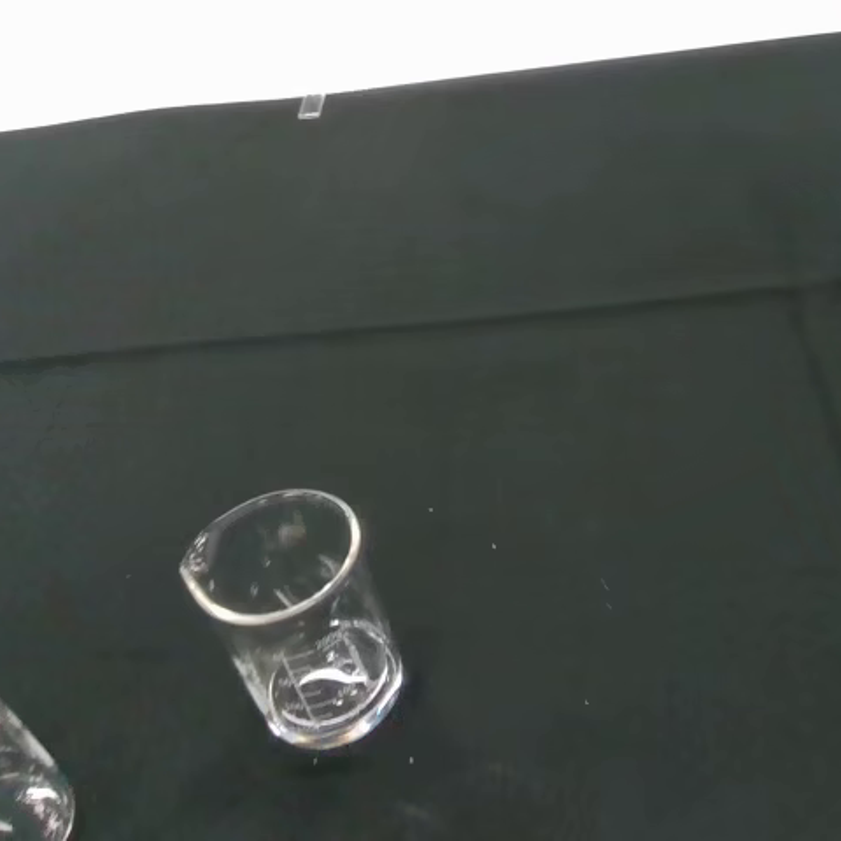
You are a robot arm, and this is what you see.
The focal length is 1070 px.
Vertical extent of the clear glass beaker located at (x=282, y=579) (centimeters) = 9.6
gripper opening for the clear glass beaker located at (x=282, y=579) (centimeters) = 6.0
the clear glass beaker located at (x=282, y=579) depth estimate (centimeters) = 45.5
